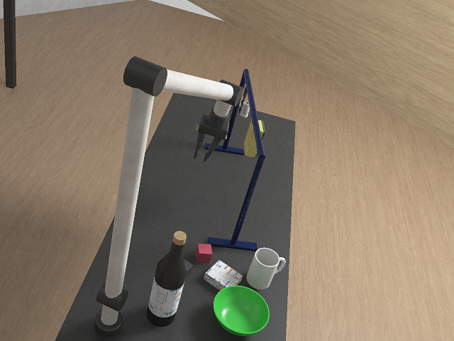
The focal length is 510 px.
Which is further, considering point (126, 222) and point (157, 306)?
point (157, 306)

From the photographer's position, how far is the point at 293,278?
2.85m

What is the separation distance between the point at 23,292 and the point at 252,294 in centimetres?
140.8

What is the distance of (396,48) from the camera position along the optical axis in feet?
14.95

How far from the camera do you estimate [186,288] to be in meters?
1.46

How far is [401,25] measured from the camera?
445.9cm

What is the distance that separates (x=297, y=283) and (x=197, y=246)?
4.651 ft

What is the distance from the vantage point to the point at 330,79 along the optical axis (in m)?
5.09

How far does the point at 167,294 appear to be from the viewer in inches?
49.74

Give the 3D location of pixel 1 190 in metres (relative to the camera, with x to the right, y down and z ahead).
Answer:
(-1.263, 0.113, 2.868)

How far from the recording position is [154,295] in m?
1.28

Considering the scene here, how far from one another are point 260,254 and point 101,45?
3535mm

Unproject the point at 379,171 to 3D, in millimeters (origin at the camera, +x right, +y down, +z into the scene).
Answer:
(1182, 8, 3955)

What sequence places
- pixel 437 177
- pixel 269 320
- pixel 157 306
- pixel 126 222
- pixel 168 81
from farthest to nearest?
pixel 437 177 > pixel 269 320 > pixel 157 306 > pixel 126 222 > pixel 168 81

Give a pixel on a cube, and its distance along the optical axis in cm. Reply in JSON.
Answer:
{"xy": [203, 253], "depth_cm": 152.9}

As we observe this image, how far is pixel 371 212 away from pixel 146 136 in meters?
2.82

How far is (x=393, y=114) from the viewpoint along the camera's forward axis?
15.710 ft

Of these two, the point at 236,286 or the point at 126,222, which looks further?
the point at 236,286

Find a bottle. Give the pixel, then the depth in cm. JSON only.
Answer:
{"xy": [168, 284], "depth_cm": 124.1}
